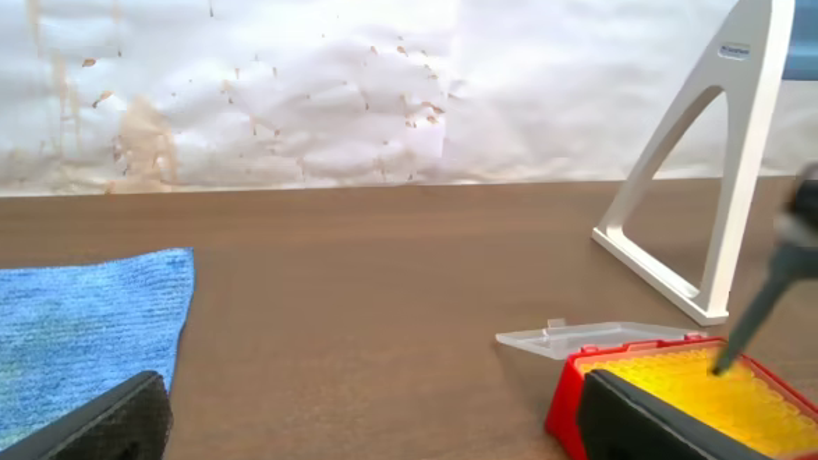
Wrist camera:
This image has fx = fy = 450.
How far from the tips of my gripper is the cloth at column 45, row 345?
0.340 m
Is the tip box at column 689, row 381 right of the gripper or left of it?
Right
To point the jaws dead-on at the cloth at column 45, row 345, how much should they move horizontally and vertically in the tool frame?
Left: 0.250 m, then down: 0.150 m
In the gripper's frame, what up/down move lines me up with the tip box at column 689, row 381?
Down: 0.125 m
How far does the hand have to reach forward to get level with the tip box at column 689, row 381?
0.141 m
